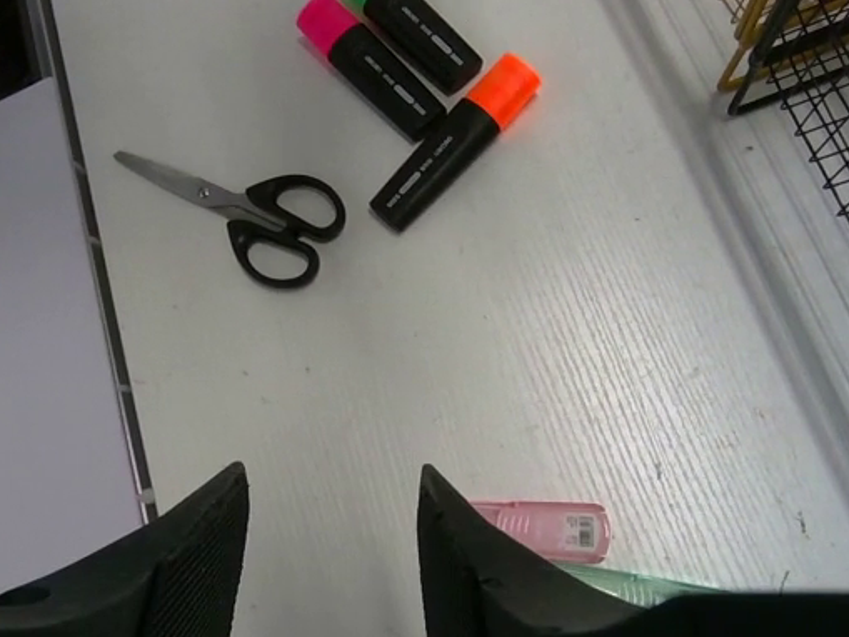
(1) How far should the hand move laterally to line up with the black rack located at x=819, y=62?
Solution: 21.8 centimeters right
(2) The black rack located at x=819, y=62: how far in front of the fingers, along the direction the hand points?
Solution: Approx. 23.2 centimeters
